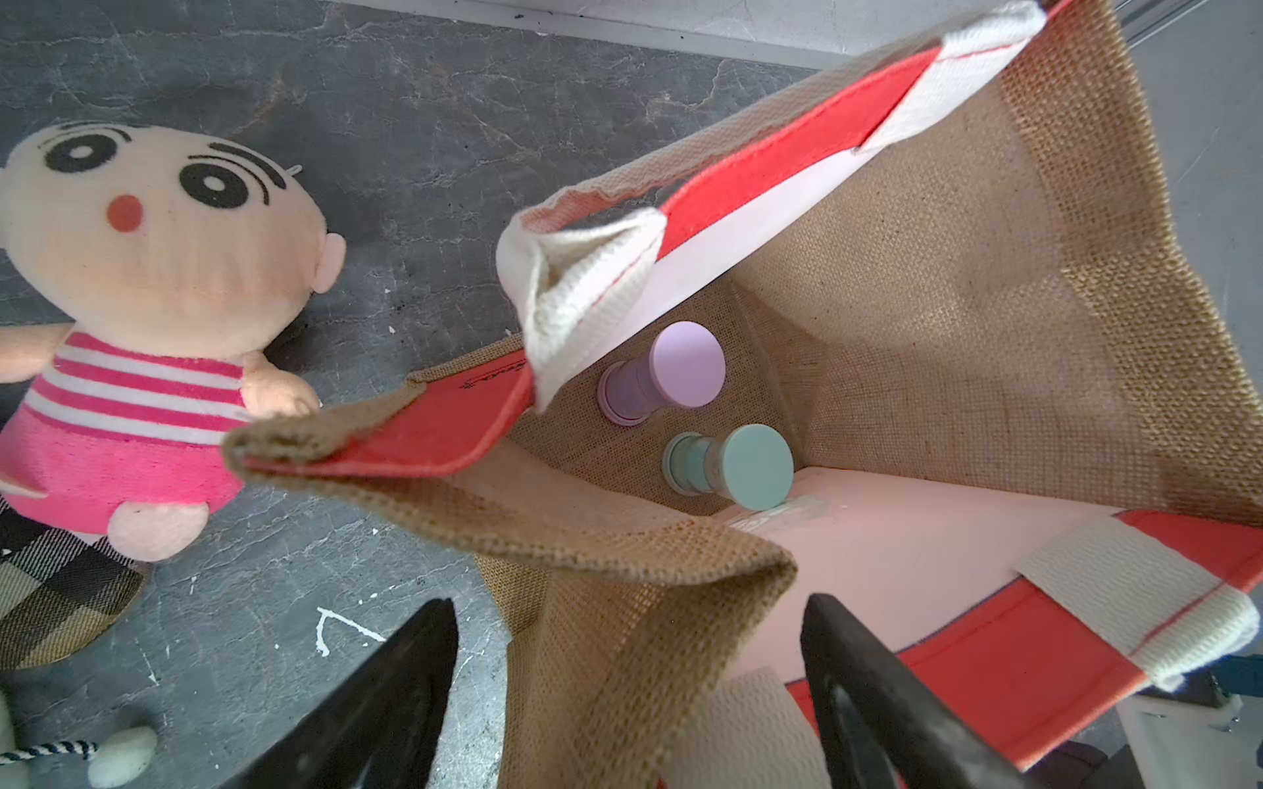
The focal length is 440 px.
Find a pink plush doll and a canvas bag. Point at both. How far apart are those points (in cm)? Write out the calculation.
Pink plush doll: at (160, 228), depth ≈ 18.1 cm
Canvas bag: at (971, 327), depth ≈ 20.0 cm
Difference in the image plane ≈ 35.1 cm
Depth difference = 20.0 − 18.1 = 1.9 cm
Straight-line distance = √(difference in the image plane² + depth difference²) = √(35.1² + 1.9²) = 35.2 cm
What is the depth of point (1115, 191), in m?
0.143
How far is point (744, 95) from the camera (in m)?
0.398
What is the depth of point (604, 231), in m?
0.080
